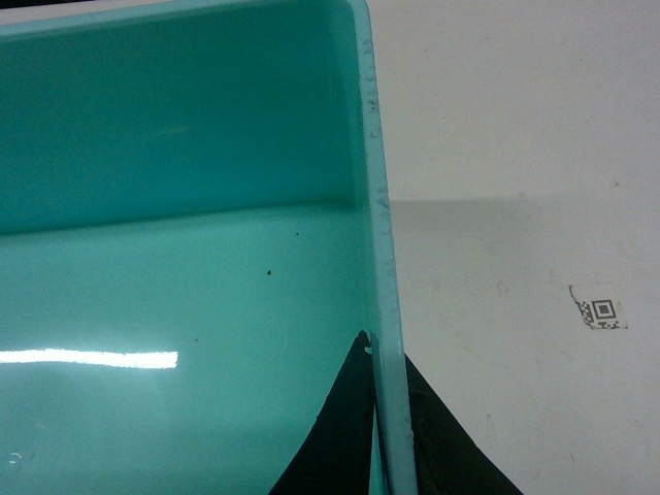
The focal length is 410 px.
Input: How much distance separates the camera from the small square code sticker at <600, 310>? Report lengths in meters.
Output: 0.168 m
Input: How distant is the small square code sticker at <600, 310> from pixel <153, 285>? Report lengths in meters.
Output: 0.189 m
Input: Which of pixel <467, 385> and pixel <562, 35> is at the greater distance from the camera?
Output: pixel <562, 35>
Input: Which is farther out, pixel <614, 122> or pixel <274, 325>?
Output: pixel <614, 122>
